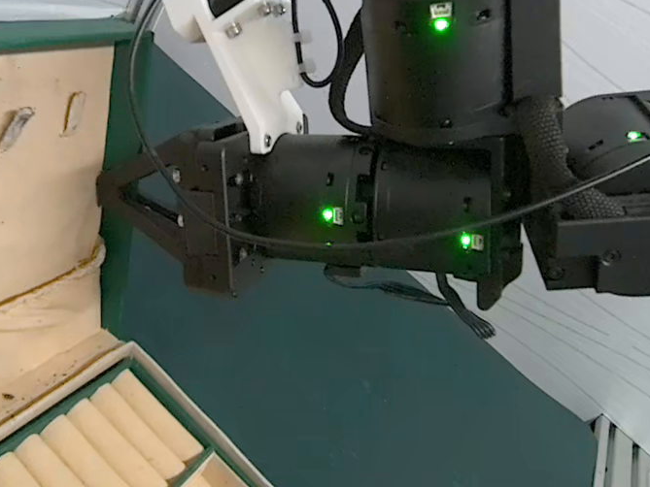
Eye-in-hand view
Q1. What's the camera depth reading for the point at x=472, y=405?
A1. 625 millimeters

Q2. How distant is the point at x=73, y=200 from the point at x=552, y=441?
A2. 526 millimeters

Q3. distance from camera to the point at x=73, y=200?
A3. 317 millimeters

Q4. Could you estimate how far the point at x=552, y=441 is from the camera?
A4. 658 millimeters

Q5. Which of the point at x=495, y=166 and the point at x=287, y=394 is at the greater distance from the camera?
A5. The point at x=287, y=394

Q6. Find the distance between the point at x=340, y=261 and the point at x=604, y=181.
A6. 103 millimeters

Q7. how far away is the point at x=604, y=181 from the camera in this shot
A7. 241 millimeters

